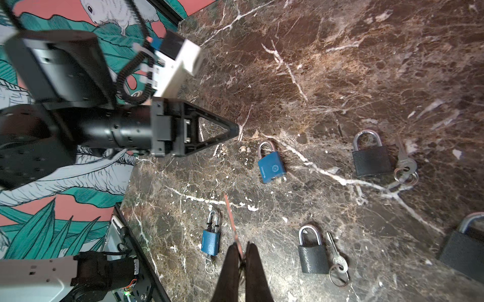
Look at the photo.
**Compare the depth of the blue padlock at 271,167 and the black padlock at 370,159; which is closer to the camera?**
I'd say the black padlock.

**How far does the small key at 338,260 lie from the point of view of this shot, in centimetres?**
Roughly 19.2 cm from the viewpoint.

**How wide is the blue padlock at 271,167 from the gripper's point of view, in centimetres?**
Around 3.6 cm, I'd say.

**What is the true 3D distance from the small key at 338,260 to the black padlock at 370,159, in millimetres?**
About 112 mm apart.

